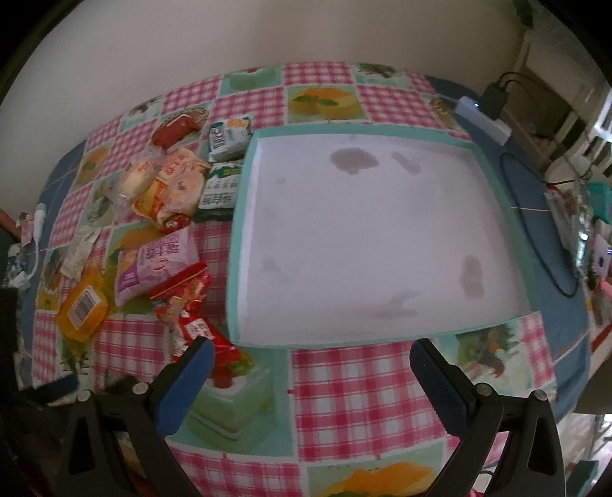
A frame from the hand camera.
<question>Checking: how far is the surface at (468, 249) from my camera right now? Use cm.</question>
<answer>Maybe 20.6 centimetres.</answer>
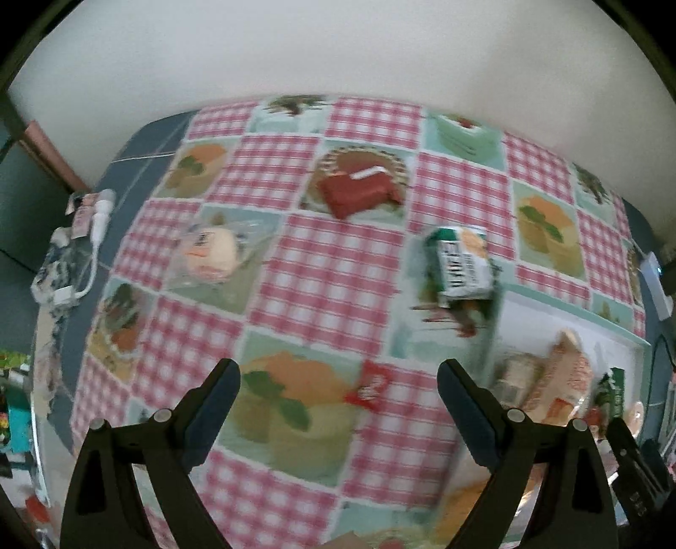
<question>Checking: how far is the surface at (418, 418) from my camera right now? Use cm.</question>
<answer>Maybe 18.7 centimetres.</answer>
